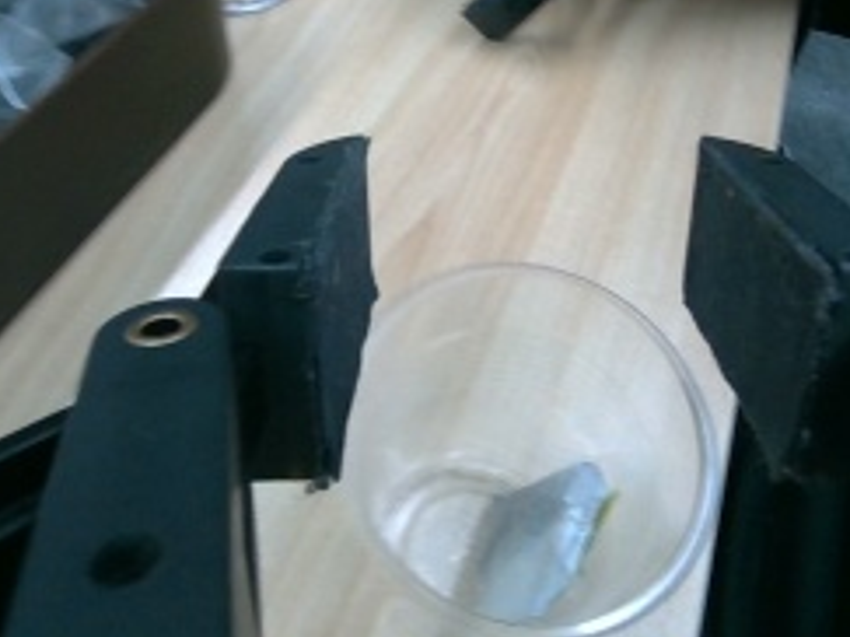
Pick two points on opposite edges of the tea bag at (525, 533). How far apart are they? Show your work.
Actual span ≈ 2.8 cm
Endpoints: (488, 515), (579, 560)
Span in the image = √((579 − 488)² + (560 − 515)²) = 102 px
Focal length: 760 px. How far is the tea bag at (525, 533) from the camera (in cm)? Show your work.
Depth = focal length × actual span ÷ span in the image = 760 × 2.8 ÷ 102 = 20.9 cm
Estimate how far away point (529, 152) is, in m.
0.310
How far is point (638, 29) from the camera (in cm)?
37.0
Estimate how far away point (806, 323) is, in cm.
8.1
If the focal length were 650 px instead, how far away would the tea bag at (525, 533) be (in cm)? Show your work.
Depth = focal length × actual span ÷ span in the image = 650 × 2.8 ÷ 102 = 17.8 cm
